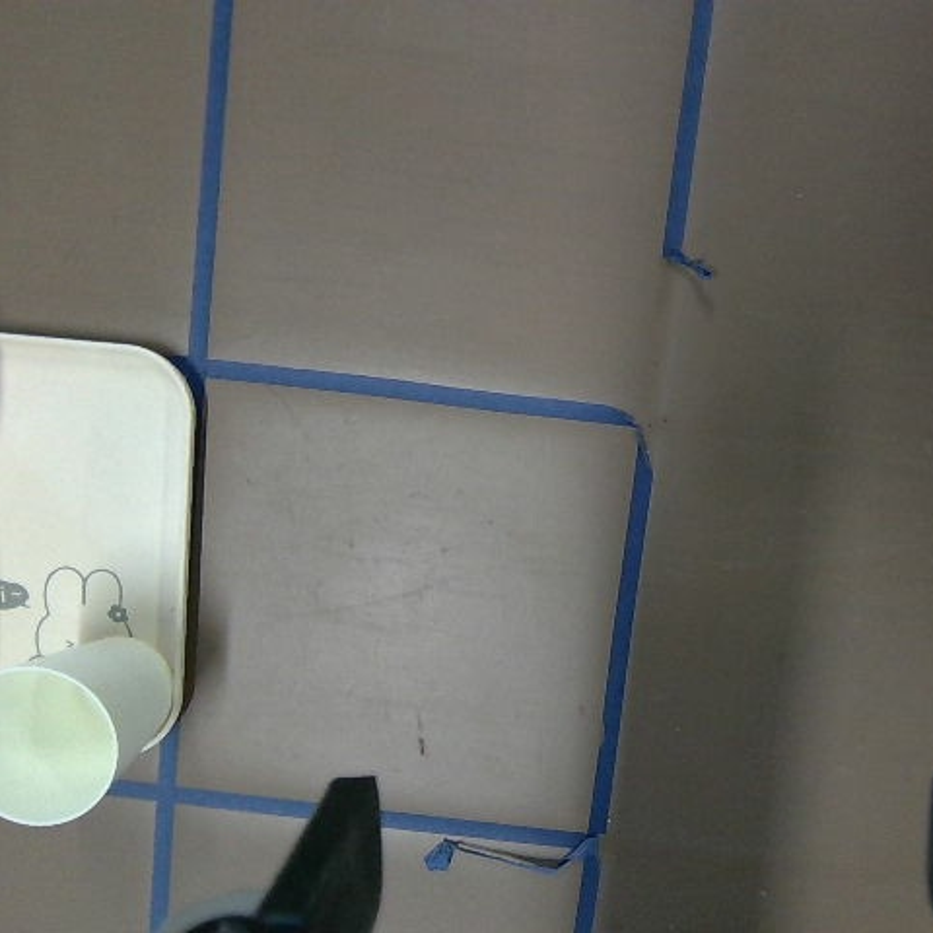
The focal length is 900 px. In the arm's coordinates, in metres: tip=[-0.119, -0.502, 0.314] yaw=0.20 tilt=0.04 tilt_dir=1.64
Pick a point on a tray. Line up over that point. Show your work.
Tray: at (80, 428)
Going straight down, the gripper lands at: (619, 531)
Gap right in the picture ~ -0.284 m
Gap up in the picture ~ 0.061 m
Picture right, in the arm's axes = (cos(yaw), sin(yaw)) = (cos(0.20), sin(0.20)) = (0.980, 0.199)
Picture up, in the arm's axes = (-sin(yaw), cos(yaw)) = (-0.199, 0.980)
Move = gap right * picture right + gap up * picture up = -0.284 * (0.980, 0.199) + 0.061 * (-0.199, 0.980) = (-0.290, 0.003) m
New position = tip + move = (-0.119, -0.502) + (-0.290, 0.003) = (-0.409, -0.499) m
Distance to move = sqrt((-0.290)**2 + 0.003**2) = 0.290 m
Already lined up (within 0.02 m)? 0.290 >= 0.02, so no
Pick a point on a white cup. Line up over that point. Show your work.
White cup: at (59, 724)
Going straight down, the gripper lands at: (619, 531)
Gap right in the picture ~ -0.299 m
Gap up in the picture ~ -0.095 m
Picture right, in the arm's axes = (cos(yaw), sin(yaw)) = (cos(0.20), sin(0.20)) = (0.980, 0.199)
Picture up, in the arm's axes = (-sin(yaw), cos(yaw)) = (-0.199, 0.980)
Move = gap right * picture right + gap up * picture up = -0.299 * (0.980, 0.199) + (-0.095) * (-0.199, 0.980) = (-0.274, -0.153) m
New position = tip + move = (-0.119, -0.502) + (-0.274, -0.153) = (-0.393, -0.655) m
Distance to move = sqrt((-0.274)**2 + (-0.153)**2) = 0.314 m
Already lined up (within 0.02 m)? 0.314 >= 0.02, so no
